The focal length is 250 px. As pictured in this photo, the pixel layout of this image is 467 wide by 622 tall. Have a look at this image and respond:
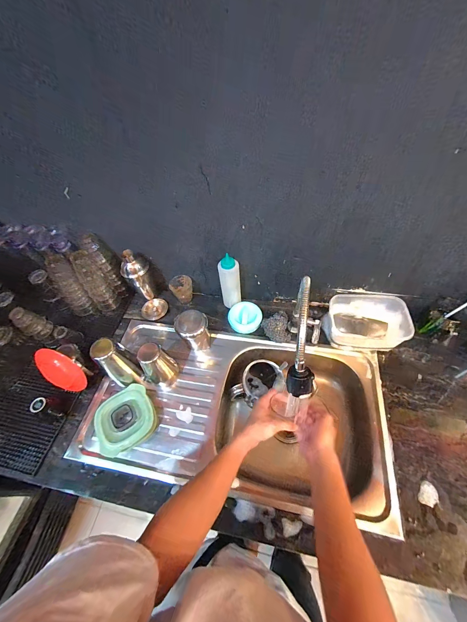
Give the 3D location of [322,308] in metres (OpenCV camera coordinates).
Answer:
(0.289, -0.009, 0.810)

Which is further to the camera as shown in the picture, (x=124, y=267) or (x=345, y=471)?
(x=124, y=267)

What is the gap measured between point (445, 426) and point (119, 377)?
0.800 meters

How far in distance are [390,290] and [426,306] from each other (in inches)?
3.86

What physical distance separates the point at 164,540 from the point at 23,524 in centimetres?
103.8

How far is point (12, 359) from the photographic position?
74.9 cm

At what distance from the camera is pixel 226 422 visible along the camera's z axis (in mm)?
695

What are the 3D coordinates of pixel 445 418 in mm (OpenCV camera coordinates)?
(505, 256, 596)

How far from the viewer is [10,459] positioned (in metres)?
0.622

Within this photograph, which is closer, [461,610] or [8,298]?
[8,298]

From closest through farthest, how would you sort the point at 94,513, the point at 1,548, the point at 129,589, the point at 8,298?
the point at 129,589
the point at 8,298
the point at 1,548
the point at 94,513

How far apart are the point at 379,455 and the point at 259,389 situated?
0.998ft

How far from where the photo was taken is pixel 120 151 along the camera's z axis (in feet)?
2.145

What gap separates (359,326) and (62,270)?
0.838 meters

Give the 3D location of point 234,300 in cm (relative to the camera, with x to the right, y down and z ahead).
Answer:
(0.4, -3.2, 80.8)

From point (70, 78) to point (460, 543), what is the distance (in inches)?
46.71

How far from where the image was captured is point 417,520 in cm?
49.4

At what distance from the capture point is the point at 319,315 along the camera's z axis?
2.586ft

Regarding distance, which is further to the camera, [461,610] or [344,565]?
[461,610]

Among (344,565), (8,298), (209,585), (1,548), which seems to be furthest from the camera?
(1,548)

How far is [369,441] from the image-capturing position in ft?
1.940

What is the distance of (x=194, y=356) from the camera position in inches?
29.66

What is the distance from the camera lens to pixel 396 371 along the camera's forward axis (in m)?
0.690
